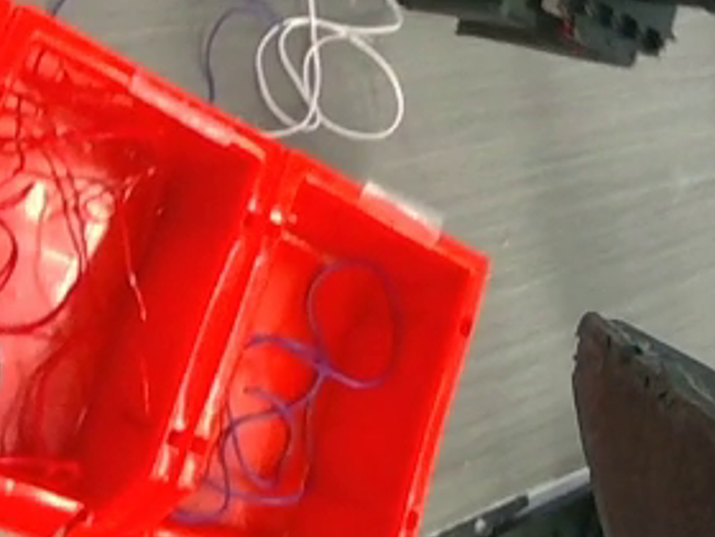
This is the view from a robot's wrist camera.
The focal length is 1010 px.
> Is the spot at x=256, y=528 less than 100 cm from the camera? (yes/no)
yes
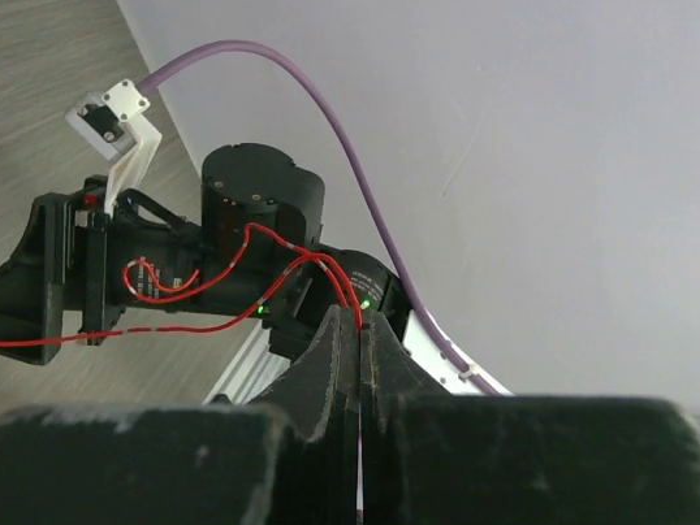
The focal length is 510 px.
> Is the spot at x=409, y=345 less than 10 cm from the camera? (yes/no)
no
